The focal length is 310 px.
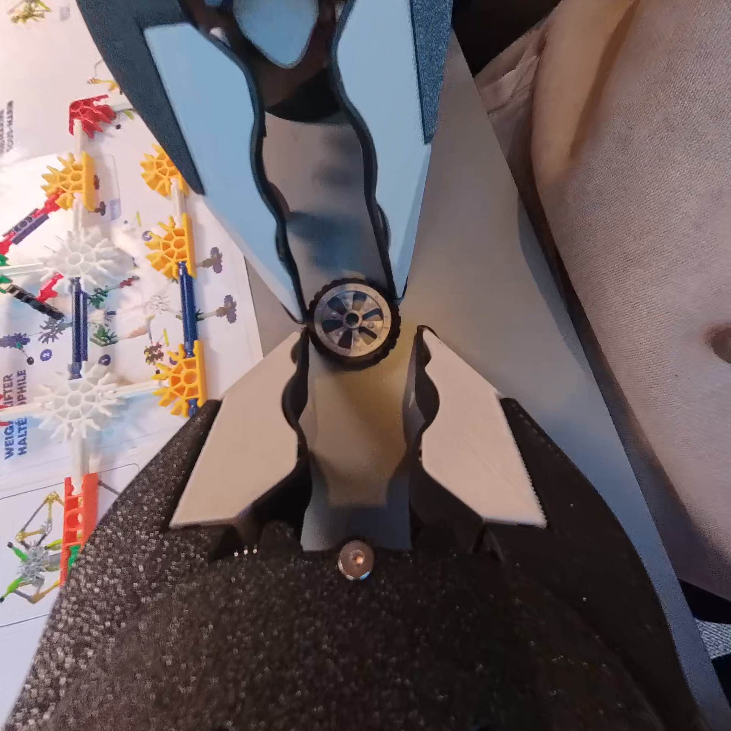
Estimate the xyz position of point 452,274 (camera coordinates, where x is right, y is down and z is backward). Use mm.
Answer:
(46, -48, -162)

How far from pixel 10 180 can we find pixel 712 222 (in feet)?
1.133

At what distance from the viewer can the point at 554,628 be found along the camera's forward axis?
45 millimetres

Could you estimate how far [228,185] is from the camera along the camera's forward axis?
10.8 centimetres

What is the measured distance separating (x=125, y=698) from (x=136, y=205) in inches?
8.75

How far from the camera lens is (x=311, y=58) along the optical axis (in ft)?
0.420

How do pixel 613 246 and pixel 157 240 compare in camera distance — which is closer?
pixel 613 246

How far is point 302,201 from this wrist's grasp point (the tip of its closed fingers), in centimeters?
9.1

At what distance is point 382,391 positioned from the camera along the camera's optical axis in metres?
0.151

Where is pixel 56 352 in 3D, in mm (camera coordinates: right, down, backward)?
(-165, -7, -164)

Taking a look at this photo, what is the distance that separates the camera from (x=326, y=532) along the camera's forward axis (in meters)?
0.139

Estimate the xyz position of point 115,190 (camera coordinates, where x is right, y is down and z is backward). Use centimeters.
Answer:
(-14.9, -10.4, -18.3)

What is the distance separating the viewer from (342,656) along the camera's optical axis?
0.042 metres

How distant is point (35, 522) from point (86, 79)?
269 mm

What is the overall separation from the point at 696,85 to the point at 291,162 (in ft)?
0.568

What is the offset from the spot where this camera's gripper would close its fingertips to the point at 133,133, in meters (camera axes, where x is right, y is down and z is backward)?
(-0.144, -0.129, -0.037)

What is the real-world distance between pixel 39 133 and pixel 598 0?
0.330m

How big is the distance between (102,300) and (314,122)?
0.161 metres

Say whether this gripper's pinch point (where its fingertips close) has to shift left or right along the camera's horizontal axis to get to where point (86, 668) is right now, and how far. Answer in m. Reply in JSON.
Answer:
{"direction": "left", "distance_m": 0.038}

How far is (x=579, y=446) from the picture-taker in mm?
141

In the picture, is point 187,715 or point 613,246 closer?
point 187,715

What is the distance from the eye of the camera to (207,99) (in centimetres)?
9.4

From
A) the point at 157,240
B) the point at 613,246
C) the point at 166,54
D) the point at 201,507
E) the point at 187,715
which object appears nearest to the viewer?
the point at 187,715

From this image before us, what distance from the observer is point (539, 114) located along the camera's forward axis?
16.2 centimetres

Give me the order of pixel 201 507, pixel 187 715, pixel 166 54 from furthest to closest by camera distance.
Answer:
pixel 166 54
pixel 201 507
pixel 187 715

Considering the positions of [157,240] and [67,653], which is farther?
[157,240]

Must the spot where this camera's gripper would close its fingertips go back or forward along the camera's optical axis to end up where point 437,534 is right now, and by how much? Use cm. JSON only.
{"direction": "back", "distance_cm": 9.3}
